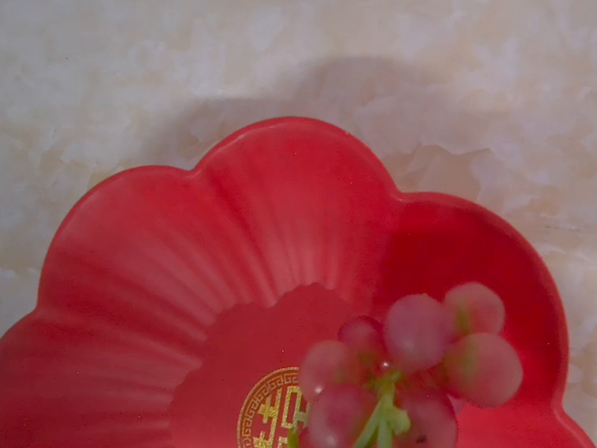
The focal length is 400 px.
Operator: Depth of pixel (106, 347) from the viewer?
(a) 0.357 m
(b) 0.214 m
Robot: b
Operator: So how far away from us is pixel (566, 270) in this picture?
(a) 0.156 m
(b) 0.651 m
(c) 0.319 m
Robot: a
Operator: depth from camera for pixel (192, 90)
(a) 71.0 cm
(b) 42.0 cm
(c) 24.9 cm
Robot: c
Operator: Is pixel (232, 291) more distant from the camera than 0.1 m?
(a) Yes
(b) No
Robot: a
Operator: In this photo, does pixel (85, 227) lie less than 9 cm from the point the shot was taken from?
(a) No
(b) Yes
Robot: a
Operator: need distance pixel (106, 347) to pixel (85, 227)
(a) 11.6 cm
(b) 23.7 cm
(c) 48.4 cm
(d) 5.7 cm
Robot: d
